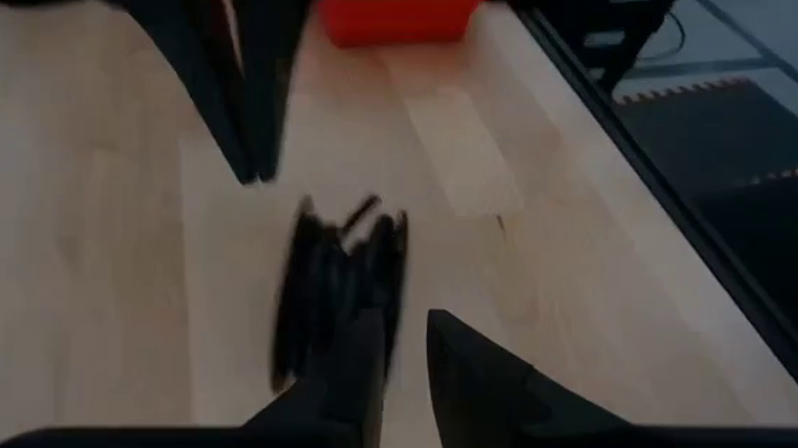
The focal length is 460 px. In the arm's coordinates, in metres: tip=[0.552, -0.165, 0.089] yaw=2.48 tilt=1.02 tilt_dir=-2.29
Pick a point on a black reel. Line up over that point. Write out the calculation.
Black reel: pixel (340, 282)
Where the gripper would land: (369, 430)
Gap right in the image ≈ -0.015 m
Gap up in the image ≈ 0.024 m
Image right, in the arm's axes = (cos(yaw), sin(yaw)) = (cos(2.48), sin(2.48)) = (-0.789, 0.614)
Image up, in the arm's axes = (-sin(yaw), cos(yaw)) = (-0.614, -0.789)
Move = gap right · image right + gap up · image up = -0.015 · (-0.789, 0.614) + 0.024 · (-0.614, -0.789) = (-0.003, -0.028) m
Goal = tip + move = (0.552, -0.165) + (-0.003, -0.028) = (0.549, -0.193) m
Length of the move = √((-0.003)² + (-0.028)²) = 0.028 m
Already lined up (within 0.02 m)? 0.028 ≥ 0.02, so no
